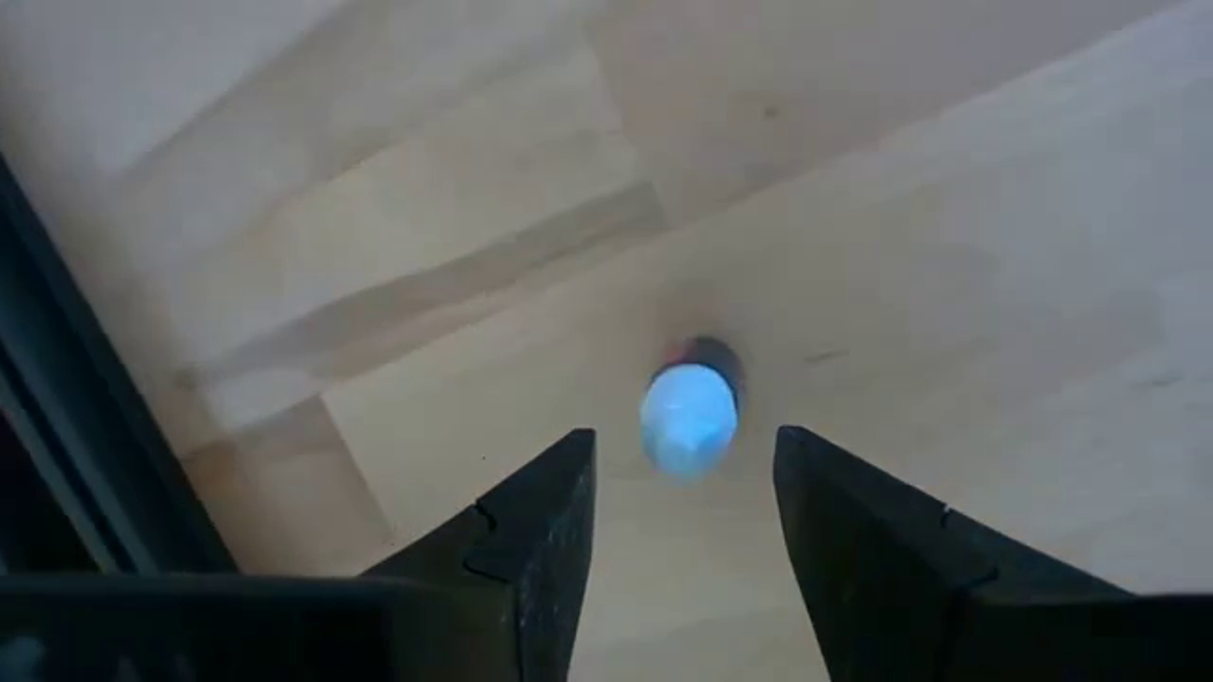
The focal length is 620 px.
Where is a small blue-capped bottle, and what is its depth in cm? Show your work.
Pixel: (687, 412)
Edge pixels: (651, 386), (736, 429)
Size in pixels = sqrt((736 - 651)^2 + (429 - 386)^2) = 95 px
Real size: about 1.9 cm
Distance from the camera = focal length * real size / size in pixels = 620 * 1.9 / 95 = 12.4 cm
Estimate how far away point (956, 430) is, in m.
0.132
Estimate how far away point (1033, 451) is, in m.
0.129
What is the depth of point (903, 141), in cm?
12.1
